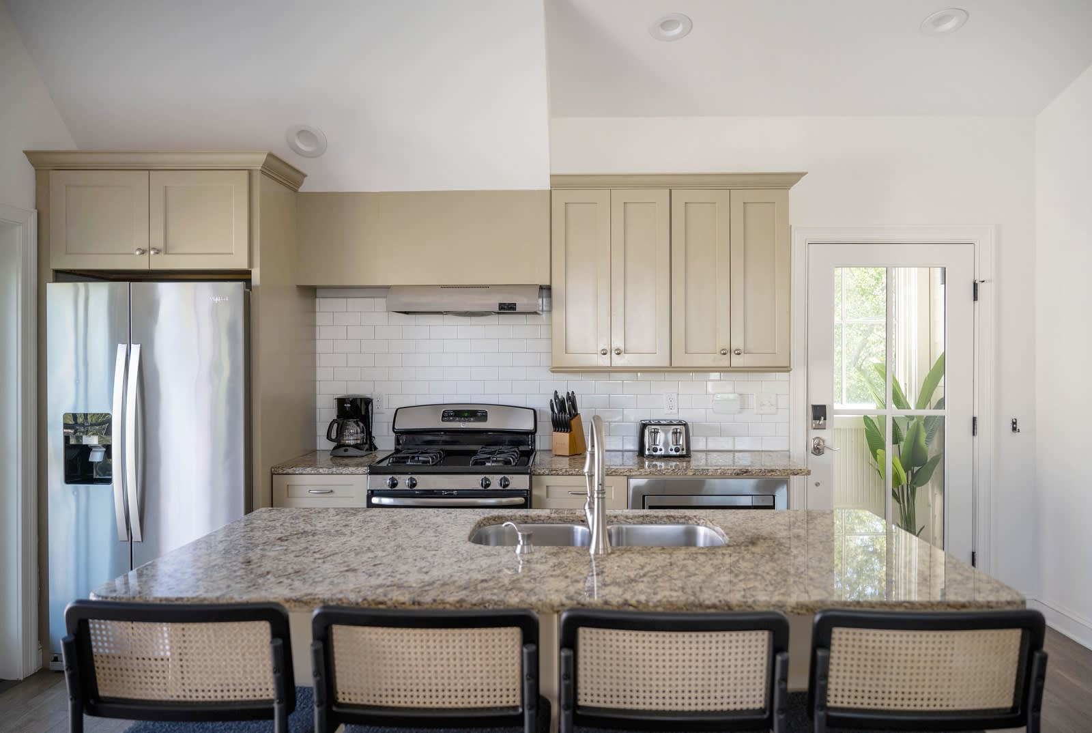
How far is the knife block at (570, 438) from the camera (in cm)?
357.2
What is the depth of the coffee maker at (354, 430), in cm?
367.8
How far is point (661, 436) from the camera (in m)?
3.543
